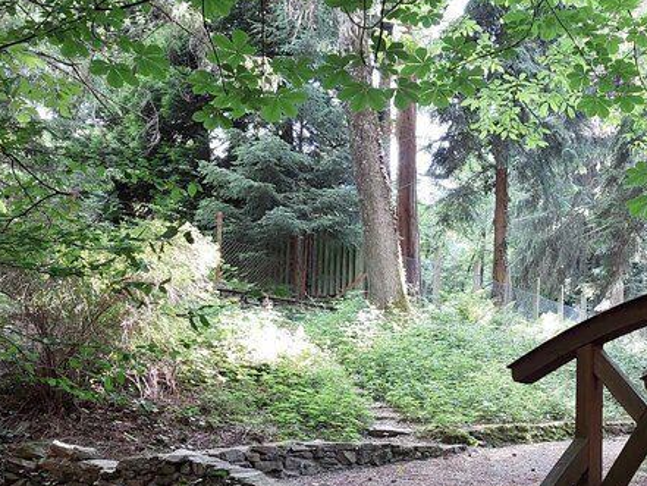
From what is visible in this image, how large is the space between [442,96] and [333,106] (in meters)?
15.4

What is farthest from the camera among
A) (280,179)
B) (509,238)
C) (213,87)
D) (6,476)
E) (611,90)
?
(509,238)

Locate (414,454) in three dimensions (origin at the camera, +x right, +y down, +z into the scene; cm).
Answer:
(104, 245, 963)

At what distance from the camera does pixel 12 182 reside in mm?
6554

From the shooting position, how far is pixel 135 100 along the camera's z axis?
17.1 metres

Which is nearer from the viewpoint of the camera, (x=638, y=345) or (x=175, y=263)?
(x=175, y=263)

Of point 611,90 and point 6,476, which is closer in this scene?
point 611,90

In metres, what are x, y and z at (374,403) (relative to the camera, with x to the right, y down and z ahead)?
(0.73, 2.29, 12.04)

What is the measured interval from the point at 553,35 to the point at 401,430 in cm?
639

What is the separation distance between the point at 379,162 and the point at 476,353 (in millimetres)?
3989

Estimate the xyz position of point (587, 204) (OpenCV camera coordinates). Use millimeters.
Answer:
(6409, -969, 20181)

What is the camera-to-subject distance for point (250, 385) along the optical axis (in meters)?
11.4

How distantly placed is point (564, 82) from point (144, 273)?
205 inches

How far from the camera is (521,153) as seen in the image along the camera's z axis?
2005cm

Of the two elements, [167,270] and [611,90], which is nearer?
[611,90]

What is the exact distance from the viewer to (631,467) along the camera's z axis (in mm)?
4380

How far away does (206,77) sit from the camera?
430 cm

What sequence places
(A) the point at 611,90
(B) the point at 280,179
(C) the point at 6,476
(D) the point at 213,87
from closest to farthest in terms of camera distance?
(D) the point at 213,87, (A) the point at 611,90, (C) the point at 6,476, (B) the point at 280,179

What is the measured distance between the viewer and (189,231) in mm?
5436

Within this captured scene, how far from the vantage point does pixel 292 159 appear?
19535 mm

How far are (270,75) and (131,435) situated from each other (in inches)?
199

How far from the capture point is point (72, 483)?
921cm

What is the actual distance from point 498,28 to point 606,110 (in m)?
13.1
